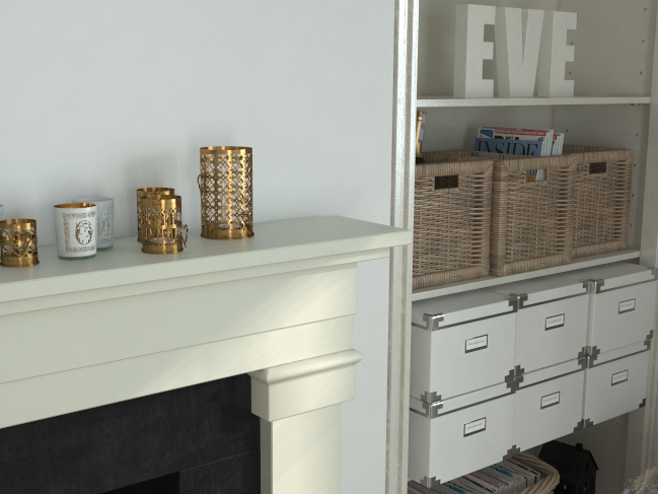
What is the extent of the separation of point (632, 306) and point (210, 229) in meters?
1.32

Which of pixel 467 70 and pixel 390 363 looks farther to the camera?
pixel 467 70

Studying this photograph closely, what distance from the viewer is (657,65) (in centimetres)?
231

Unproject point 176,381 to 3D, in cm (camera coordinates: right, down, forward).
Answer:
(-23, 20, 134)

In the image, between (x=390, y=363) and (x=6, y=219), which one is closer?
(x=6, y=219)

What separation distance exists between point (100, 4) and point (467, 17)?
37.1 inches

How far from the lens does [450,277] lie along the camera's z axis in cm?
201

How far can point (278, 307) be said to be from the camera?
56.0 inches

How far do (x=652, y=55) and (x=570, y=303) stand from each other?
2.35 feet

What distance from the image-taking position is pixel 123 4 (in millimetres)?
1370

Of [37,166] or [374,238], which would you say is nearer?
[37,166]

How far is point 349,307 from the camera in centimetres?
151

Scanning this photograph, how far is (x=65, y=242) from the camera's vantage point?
1.22 meters

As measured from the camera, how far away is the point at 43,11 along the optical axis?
1.30m

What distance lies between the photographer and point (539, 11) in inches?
84.8

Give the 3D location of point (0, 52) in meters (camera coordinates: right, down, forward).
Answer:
(-0.46, -0.28, 1.27)

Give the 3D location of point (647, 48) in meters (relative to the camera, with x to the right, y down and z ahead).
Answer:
(0.83, -0.52, 2.35)

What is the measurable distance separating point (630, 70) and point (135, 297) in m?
1.65

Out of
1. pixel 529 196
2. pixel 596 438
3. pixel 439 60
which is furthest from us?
pixel 596 438

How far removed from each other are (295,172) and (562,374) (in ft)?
3.06

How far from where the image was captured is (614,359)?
2.28m

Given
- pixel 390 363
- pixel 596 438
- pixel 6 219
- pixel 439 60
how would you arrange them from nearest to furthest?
pixel 6 219 → pixel 390 363 → pixel 439 60 → pixel 596 438

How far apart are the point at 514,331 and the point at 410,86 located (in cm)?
62
